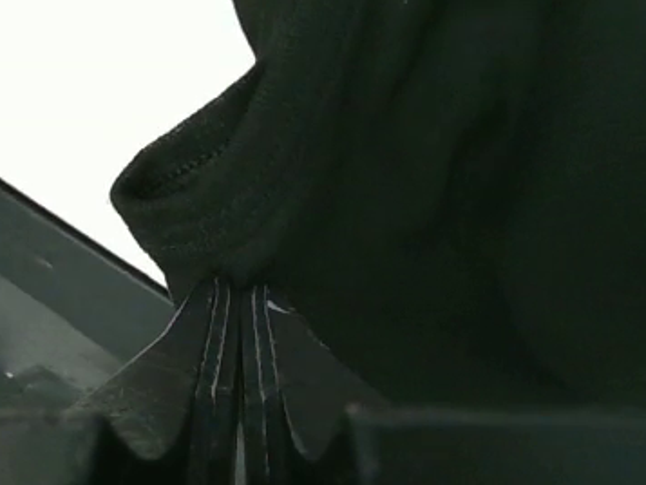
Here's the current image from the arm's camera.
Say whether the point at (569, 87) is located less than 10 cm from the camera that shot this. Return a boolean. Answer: false
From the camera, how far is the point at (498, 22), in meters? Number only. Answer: 0.209
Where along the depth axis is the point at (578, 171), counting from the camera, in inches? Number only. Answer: 8.4
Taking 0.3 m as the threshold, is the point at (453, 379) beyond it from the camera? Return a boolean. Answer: false
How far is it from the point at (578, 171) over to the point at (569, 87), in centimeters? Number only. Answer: 2.4
